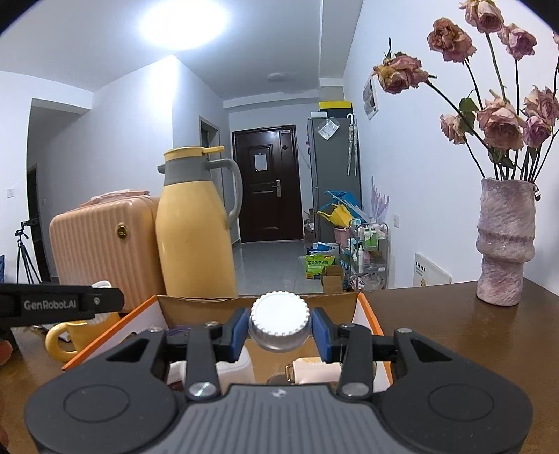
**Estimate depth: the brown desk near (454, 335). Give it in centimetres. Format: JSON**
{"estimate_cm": 32.1}

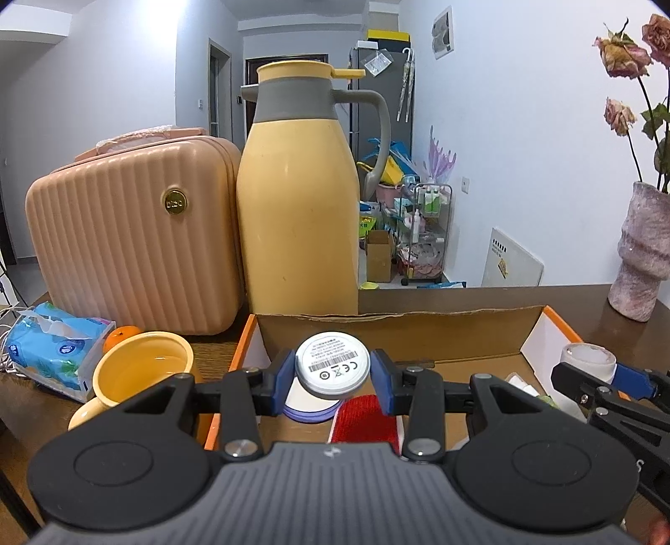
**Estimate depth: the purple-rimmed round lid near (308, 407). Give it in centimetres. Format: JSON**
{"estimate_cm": 26.9}

